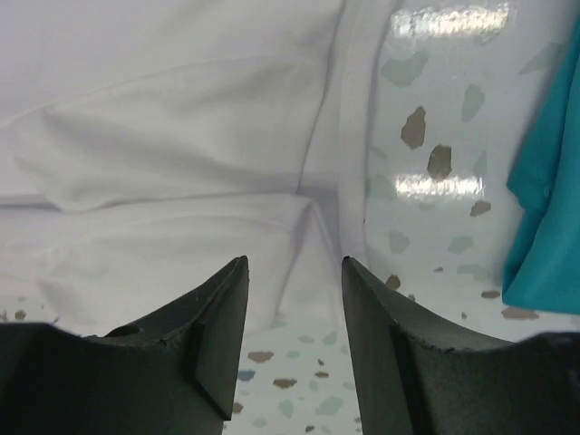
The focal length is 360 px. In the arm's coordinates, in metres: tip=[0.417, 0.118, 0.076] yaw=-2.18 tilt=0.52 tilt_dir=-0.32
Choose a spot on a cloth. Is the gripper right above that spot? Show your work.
Cloth: at (542, 274)
Going straight down, the gripper lands at: (312, 213)
Gap right in the image ~ 0.120 m
Gap up in the image ~ -0.018 m
Image right, in the arm's axes = (cos(yaw), sin(yaw)) = (cos(-2.18), sin(-2.18)) = (-0.572, -0.820)
Image up, in the arm's axes = (-sin(yaw), cos(yaw)) = (0.820, -0.572)
Move = gap right * image right + gap up * image up = 0.120 * (-0.572, -0.820) + (-0.018) * (0.820, -0.572) = (-0.083, -0.088) m
Goal = tip + move = (0.417, 0.118) + (-0.083, -0.088) = (0.334, 0.030) m
Length of the move = sqrt((-0.083)**2 + (-0.088)**2) = 0.121 m
Lined up (within 0.02 m)? 0.121 >= 0.02, so no
